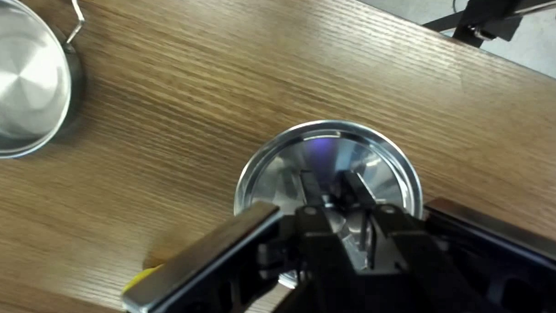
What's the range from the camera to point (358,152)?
~178 millimeters
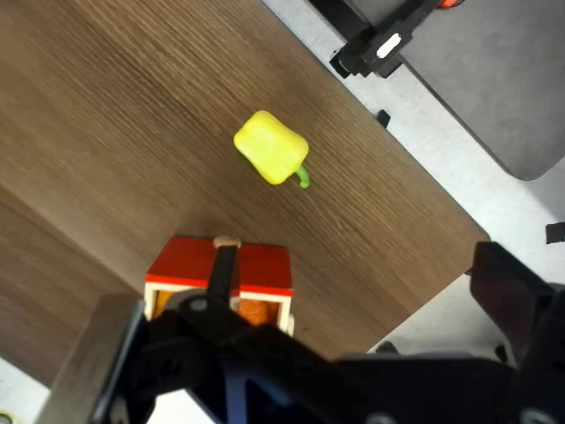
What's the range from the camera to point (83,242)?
~424 millimeters
